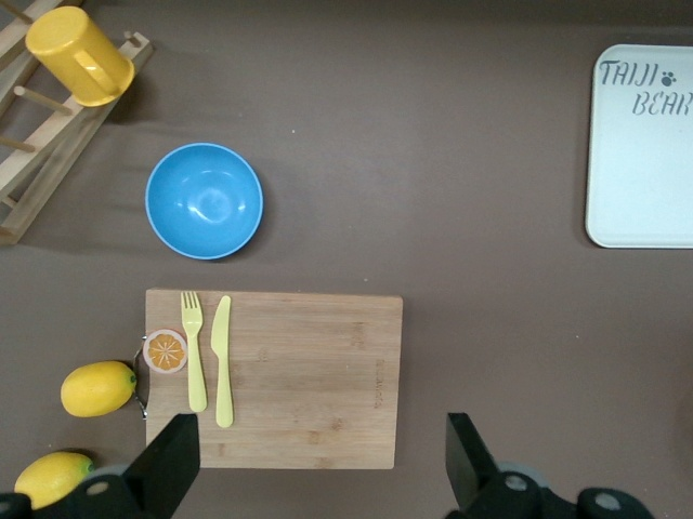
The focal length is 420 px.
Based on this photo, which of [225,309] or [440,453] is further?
[440,453]

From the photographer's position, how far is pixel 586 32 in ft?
1.80

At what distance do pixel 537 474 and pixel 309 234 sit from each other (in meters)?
0.47

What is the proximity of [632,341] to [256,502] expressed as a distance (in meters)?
0.57

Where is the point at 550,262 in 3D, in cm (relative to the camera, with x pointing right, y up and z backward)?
(27.4, 0.3, -57.0)

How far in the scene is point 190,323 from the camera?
1.737ft

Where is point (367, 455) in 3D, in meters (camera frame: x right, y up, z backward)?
(0.024, -0.258, -0.561)

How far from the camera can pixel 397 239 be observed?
0.56 metres

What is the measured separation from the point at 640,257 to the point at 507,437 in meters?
0.31

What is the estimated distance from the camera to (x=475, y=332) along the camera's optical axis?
1.874 feet

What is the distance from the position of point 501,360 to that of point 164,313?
45.3 centimetres

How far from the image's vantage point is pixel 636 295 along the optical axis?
581 mm

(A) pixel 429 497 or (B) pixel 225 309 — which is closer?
(B) pixel 225 309

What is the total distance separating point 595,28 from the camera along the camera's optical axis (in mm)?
548

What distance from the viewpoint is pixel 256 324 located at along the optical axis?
539mm

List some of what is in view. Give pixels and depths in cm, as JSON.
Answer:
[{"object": "board", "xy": [303, 380], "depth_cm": 54.8}]

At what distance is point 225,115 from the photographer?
529mm
